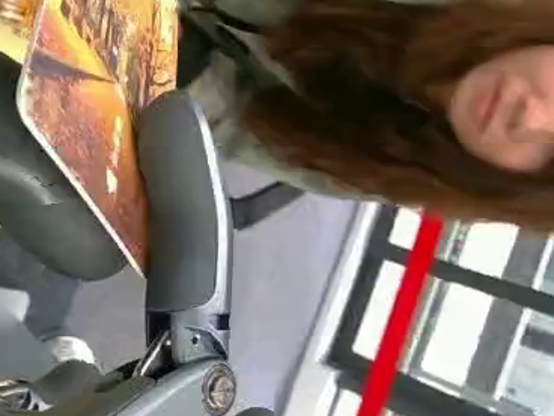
The range from the camera to the surface at <288, 329> is 10 ft.
The segment joining the surface at <365, 252> and the surface at <30, 315> has a length of 7 ft.
The distance between the lens and the surface at <122, 287> is 6 ft.
Between the surface at <496, 252> and the surface at <256, 341>, the distance is 4 ft.
In the real scene, the surface at <9, 3> and the surface at <122, 287> are separated by 5 ft, point to point.
